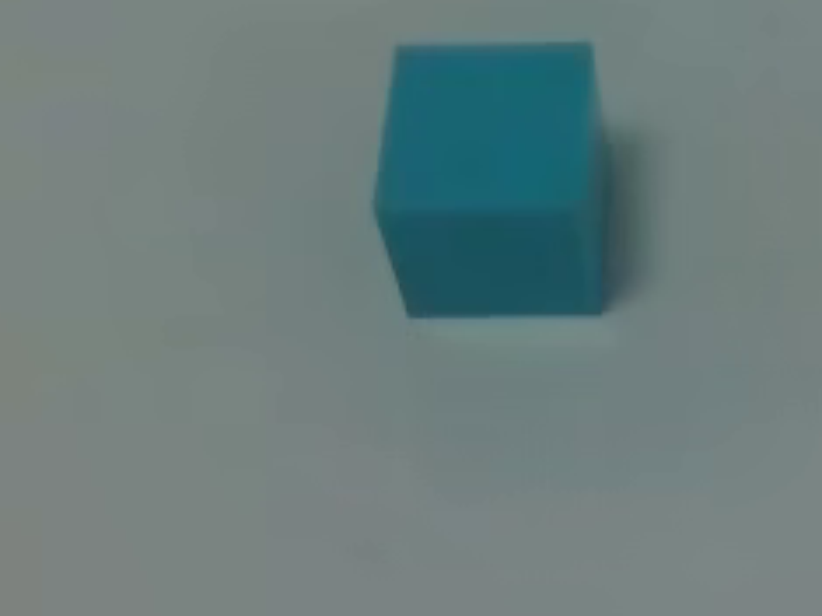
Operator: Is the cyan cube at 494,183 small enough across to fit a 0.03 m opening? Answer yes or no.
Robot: No
